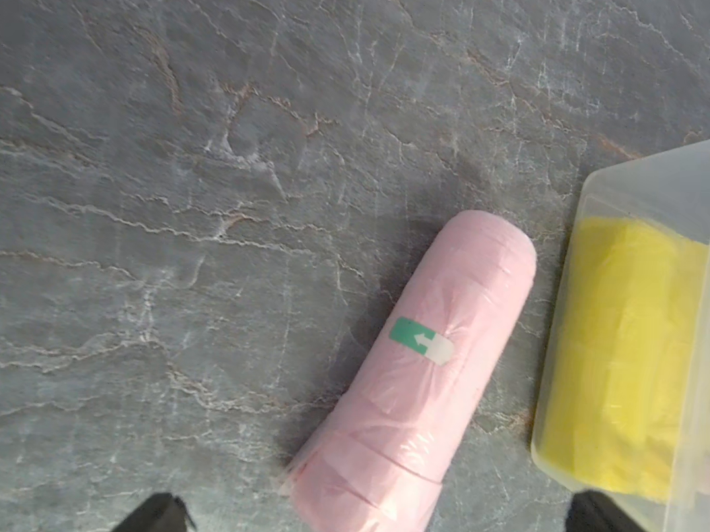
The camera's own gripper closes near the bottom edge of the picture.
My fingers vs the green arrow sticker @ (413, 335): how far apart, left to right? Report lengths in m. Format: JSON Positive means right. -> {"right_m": 0.019}
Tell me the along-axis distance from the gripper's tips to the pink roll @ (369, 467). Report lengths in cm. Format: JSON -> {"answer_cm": 5.2}
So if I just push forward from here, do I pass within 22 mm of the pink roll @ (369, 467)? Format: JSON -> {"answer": false}
